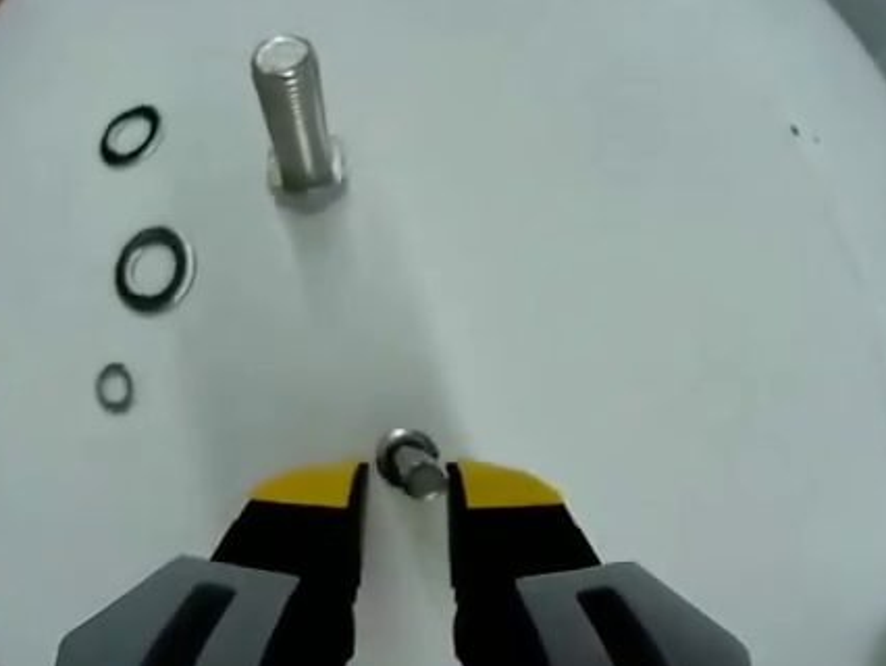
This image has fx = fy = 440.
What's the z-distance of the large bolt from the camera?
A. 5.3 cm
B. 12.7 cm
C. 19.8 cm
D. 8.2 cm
B
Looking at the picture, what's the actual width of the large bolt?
1.9 cm
